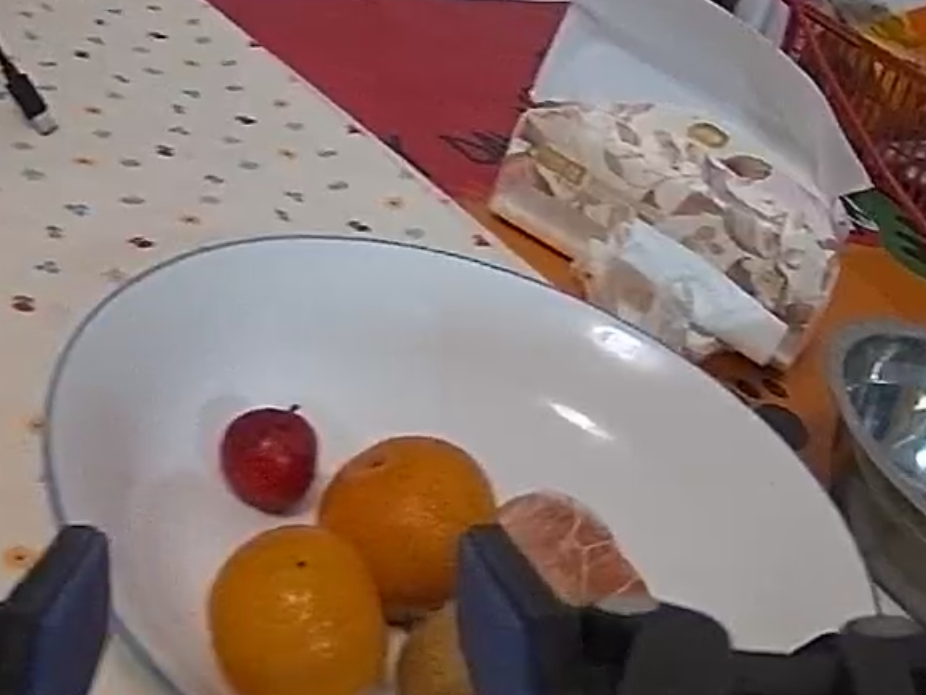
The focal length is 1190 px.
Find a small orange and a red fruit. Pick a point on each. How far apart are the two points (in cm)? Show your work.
Small orange: at (288, 612), depth ≈ 21.6 cm
Red fruit: at (270, 454), depth ≈ 27.9 cm
Difference across the image ≈ 2.1 cm
Depth difference = 27.9 - 21.6 = 6.3 cm
Total distance = √(difference across the image² + depth difference²) = √(2.1² + 6.3²) = 6.6 cm
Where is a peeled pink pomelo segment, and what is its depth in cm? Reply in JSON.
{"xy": [572, 547], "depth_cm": 27.3}
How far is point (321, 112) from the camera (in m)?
0.51
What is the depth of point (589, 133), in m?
0.45
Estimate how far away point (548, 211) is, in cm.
46.4
